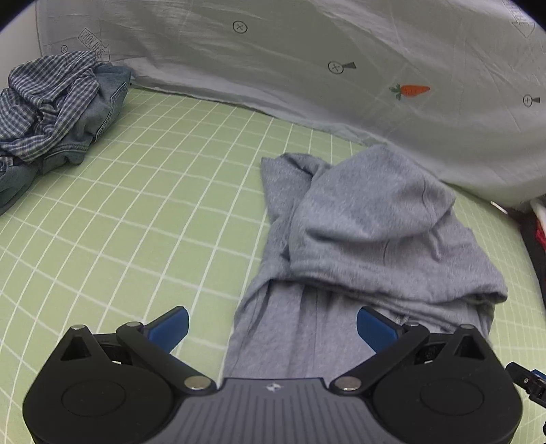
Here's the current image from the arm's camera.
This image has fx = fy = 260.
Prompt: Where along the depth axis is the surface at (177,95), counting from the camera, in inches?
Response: Approximately 17.3 inches

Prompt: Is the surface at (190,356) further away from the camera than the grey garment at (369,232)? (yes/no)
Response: No

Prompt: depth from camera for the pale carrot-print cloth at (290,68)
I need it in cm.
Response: Approximately 38.5 centimeters

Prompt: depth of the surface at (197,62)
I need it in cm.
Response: Approximately 40.2 centimeters

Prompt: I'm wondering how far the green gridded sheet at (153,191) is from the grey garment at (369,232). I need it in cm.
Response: Approximately 24.3 centimeters

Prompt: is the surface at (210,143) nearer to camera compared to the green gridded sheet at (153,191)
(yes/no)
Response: No

